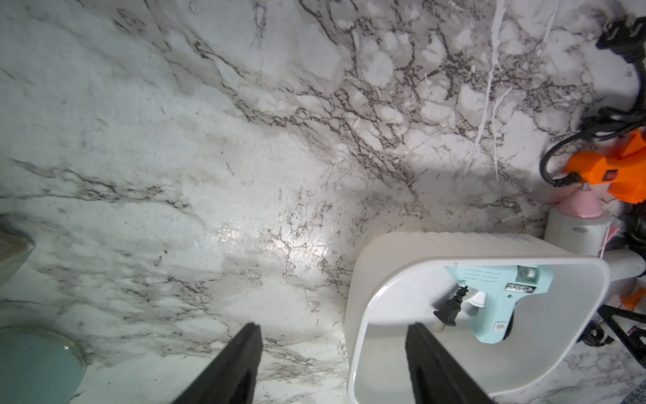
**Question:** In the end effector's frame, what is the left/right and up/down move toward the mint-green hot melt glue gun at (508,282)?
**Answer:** right: 17.1 centimetres, down: 7.2 centimetres

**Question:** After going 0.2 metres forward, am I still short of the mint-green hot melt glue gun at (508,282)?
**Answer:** nope

